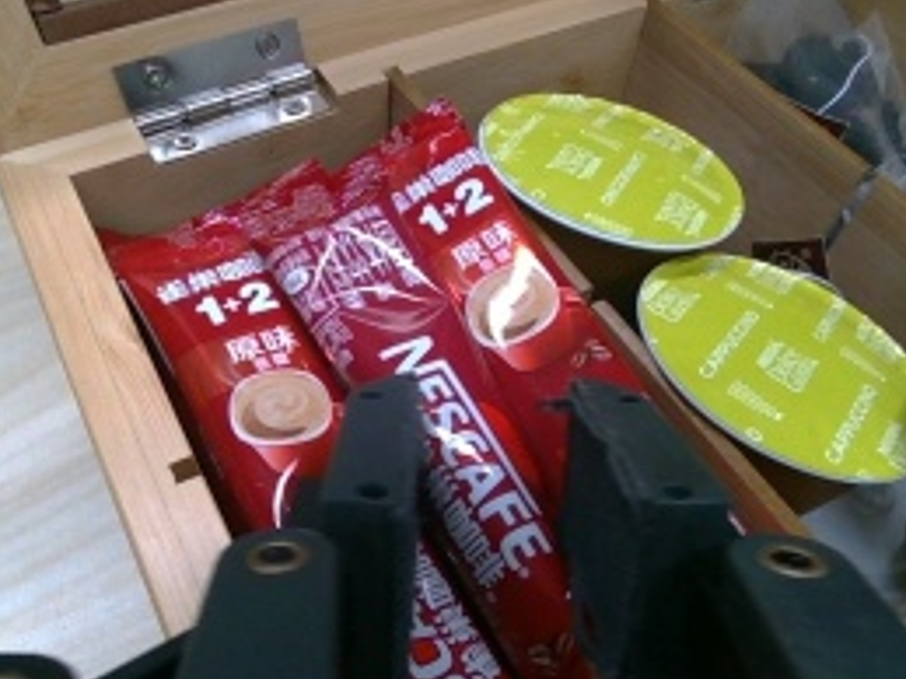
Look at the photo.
how long is the hinge @ [211, 92] actually, not in the image
Use a full sentence.
Answer:
Taking its longest dimension, the hinge @ [211, 92] measures about 37 mm.
How much is the width of the hinge @ [211, 92]? Use a full sentence.
Answer:
The width of the hinge @ [211, 92] is 20 mm.
Please give distance of the hinge @ [211, 92] from the box @ [473, 47]. Use a full sentence.
Answer:
A straight line from the hinge @ [211, 92] to the box @ [473, 47] would be 57 mm long.
